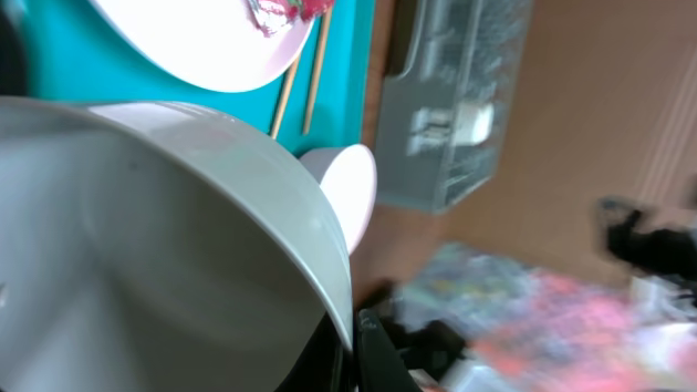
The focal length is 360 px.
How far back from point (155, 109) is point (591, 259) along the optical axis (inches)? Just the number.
30.5
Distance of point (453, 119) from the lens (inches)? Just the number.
17.2
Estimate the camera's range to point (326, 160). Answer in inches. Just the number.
12.3
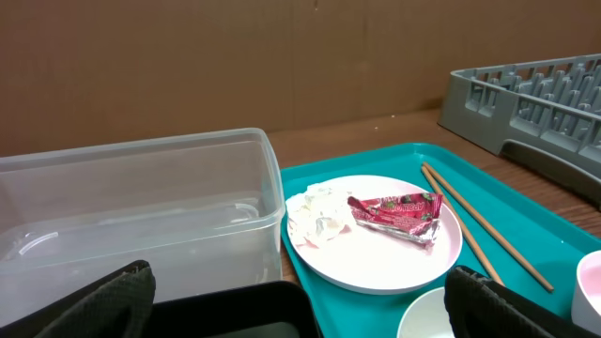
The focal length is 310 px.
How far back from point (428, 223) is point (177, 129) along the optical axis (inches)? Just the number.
10.0
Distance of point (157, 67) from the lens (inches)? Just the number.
20.1
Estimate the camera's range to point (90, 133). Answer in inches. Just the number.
21.0
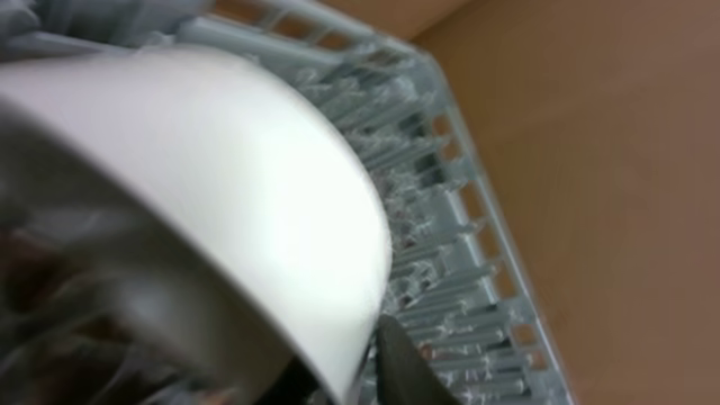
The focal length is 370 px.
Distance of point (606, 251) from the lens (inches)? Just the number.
18.0
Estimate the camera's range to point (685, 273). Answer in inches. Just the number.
16.3
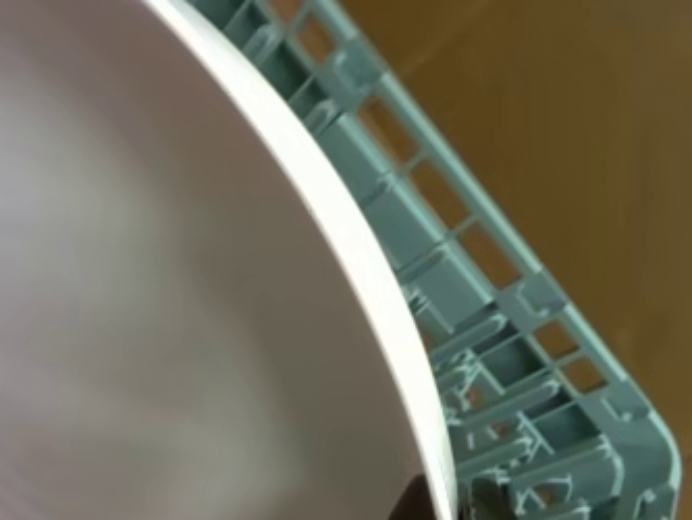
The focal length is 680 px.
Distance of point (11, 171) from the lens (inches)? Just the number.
5.3
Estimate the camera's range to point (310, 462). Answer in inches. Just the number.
5.1
